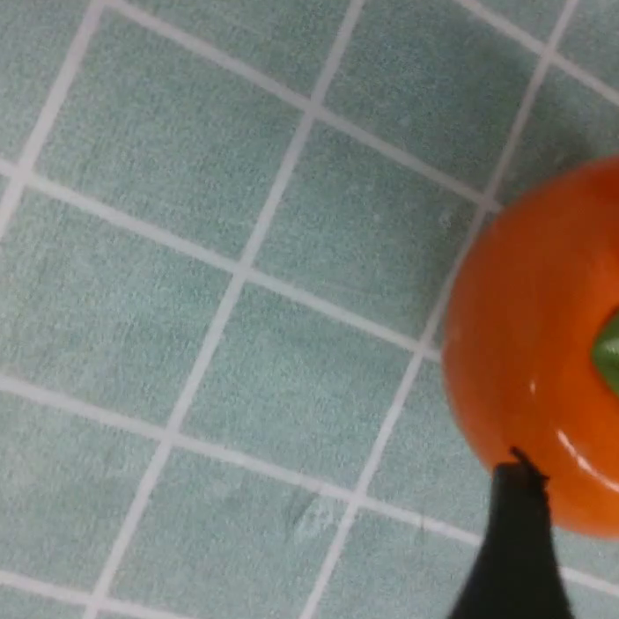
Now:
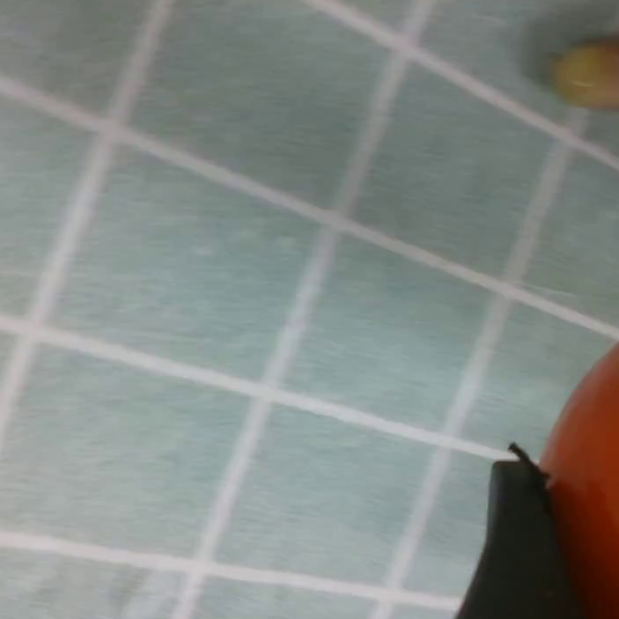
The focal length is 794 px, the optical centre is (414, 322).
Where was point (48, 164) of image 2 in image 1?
[265, 134]
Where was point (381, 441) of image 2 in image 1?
hidden
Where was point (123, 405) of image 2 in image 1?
[305, 343]
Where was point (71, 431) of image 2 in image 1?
[263, 361]
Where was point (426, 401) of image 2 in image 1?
hidden
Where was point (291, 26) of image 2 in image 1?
[459, 33]
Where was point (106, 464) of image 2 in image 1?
[287, 394]
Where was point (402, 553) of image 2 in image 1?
hidden
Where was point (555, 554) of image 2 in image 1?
on the gripper
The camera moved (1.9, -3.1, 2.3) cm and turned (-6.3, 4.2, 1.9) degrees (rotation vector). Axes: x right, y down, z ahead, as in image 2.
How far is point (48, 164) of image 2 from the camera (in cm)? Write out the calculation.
In image 1: (265, 134)
Lens distortion: small
Without the rotation = (265, 134) rotated by (6.3, -4.2, -1.9) degrees = (190, 41)
Shift in x = 190 - 48 = 142 px
Pixels from centre = 190 - 414 = -224 px
Depth = (focal length × move right - pixels from centre × move ahead) / shift = (794 × 1.9 - (-224) × 2.3) / 142 = (1508.6 - (-515.2)) / 142 = 2023.8 / 142 = 14.3 cm
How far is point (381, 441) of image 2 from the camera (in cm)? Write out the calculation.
In image 1: hidden, so can't triangulate
Depth by eye ≈ 18.7 cm
